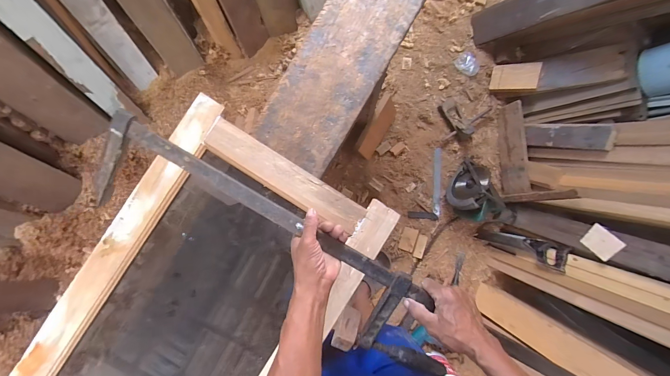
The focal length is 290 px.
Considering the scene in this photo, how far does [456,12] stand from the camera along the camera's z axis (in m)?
1.150

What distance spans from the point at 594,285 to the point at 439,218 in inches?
20.31

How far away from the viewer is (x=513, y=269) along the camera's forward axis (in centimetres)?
116.9

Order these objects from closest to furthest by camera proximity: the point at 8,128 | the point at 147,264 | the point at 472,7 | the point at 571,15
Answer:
the point at 147,264
the point at 8,128
the point at 571,15
the point at 472,7

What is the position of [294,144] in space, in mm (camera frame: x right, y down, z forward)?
(-86, -93, 626)

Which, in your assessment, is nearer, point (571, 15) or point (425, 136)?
point (571, 15)

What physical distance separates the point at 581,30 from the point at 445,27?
0.437m

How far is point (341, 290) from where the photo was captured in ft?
1.916

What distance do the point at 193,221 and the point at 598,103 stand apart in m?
1.262

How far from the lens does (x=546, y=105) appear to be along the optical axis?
3.599ft

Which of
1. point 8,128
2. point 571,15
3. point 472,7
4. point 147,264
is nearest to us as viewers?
point 147,264

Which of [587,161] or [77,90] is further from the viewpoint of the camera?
[587,161]

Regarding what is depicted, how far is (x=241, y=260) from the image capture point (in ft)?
2.001

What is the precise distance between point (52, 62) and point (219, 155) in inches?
19.49

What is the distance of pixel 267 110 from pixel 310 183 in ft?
0.622

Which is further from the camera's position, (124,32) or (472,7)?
(472,7)

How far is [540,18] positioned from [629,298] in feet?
2.920

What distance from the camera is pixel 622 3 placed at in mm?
803

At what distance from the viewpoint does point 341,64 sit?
2.081 ft

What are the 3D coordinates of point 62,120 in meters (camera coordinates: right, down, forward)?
(-0.732, -0.182, 0.789)

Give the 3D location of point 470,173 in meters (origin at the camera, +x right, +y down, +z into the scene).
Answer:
(0.523, -0.055, 1.132)

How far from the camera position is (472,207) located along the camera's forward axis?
41.52 inches

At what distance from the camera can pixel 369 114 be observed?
3.423 feet
